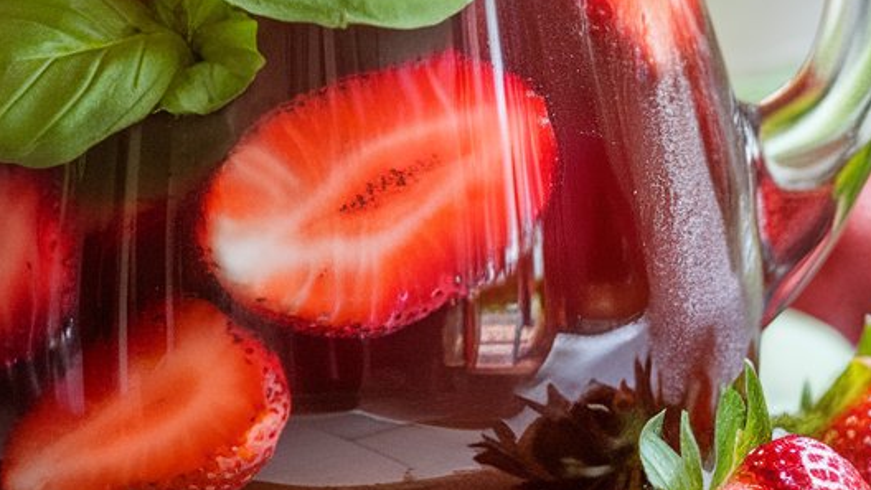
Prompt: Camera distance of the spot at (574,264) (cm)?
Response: About 61.3 cm.

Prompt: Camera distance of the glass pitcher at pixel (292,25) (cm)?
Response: About 59.2 cm.

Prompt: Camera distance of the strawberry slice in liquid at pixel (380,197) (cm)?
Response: About 59.5 cm.

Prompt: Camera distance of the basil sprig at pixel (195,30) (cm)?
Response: About 59.3 cm.

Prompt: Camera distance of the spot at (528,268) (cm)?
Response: About 60.7 cm.

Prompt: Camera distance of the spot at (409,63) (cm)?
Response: About 59.9 cm.

